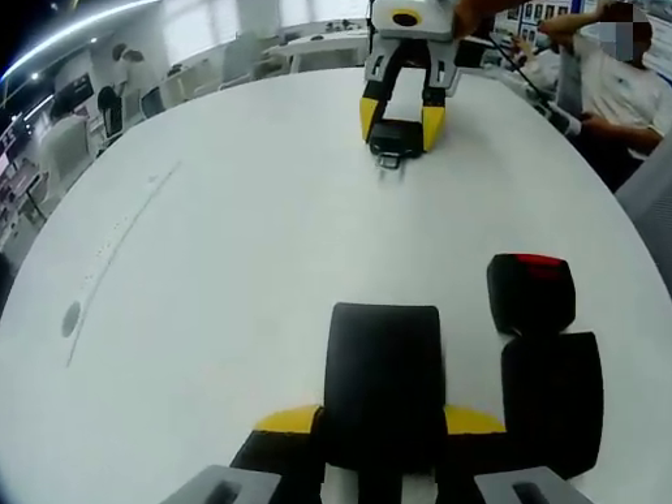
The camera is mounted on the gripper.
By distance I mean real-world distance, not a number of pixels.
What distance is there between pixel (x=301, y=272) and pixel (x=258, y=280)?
It comes to 3.1 cm.
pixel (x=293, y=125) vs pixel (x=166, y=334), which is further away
I'd go with pixel (x=293, y=125).
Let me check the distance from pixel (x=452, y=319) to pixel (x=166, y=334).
About 19.3 cm apart.
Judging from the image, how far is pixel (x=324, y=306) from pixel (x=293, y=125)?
Best guess: 28.8 cm.
